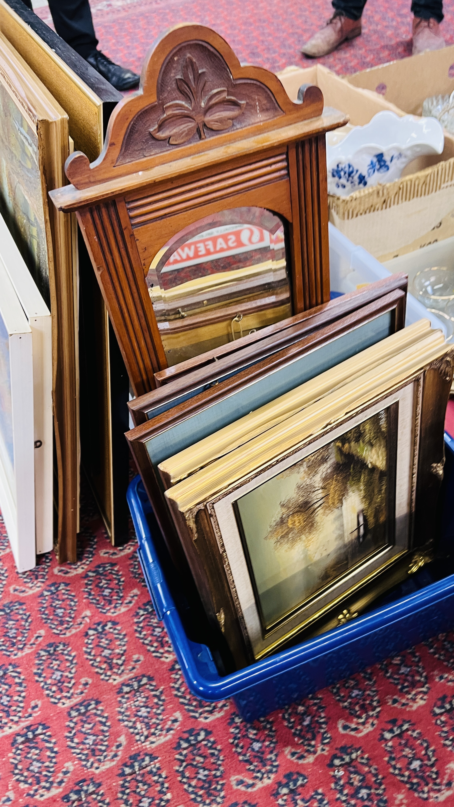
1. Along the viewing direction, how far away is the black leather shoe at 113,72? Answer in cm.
Estimated at 293.9 cm.
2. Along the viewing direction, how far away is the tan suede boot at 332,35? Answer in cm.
Estimated at 313.4 cm.
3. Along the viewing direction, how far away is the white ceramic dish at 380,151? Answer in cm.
Estimated at 186.0 cm.
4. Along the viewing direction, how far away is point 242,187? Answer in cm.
Estimated at 131.7 cm.
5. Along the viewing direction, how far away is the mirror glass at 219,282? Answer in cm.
Estimated at 138.6 cm.
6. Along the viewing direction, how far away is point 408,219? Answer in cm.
Estimated at 184.0 cm.
